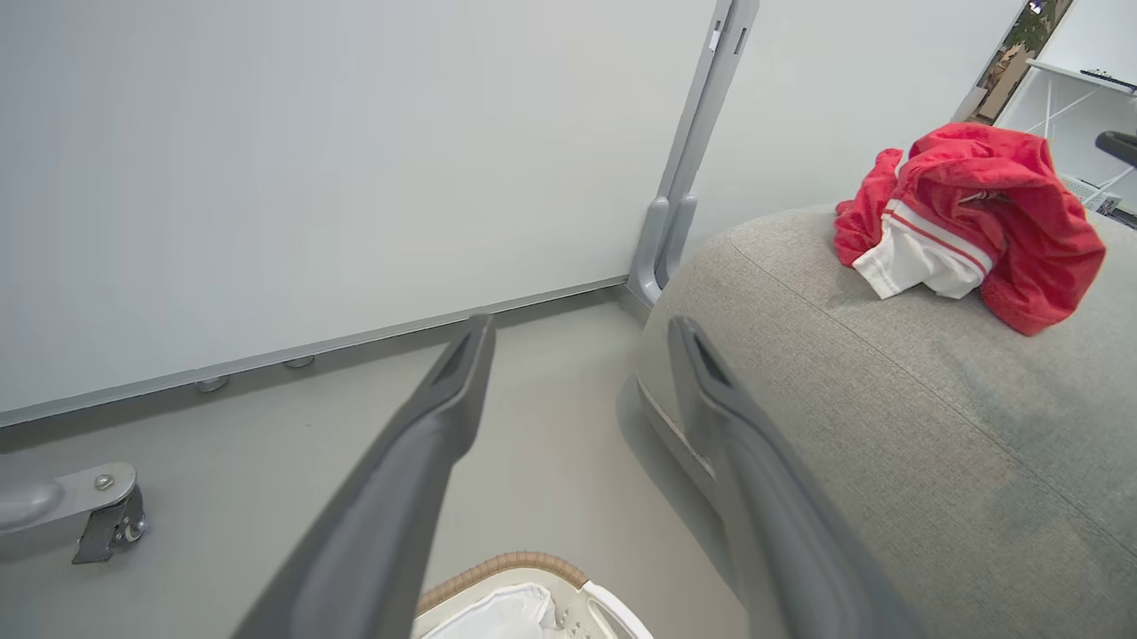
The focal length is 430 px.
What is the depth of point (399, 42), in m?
0.405
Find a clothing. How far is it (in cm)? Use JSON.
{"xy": [977, 204], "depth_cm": 32.6}
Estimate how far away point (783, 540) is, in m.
0.059
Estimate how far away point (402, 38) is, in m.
0.405
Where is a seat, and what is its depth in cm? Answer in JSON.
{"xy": [887, 399], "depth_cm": 32.5}
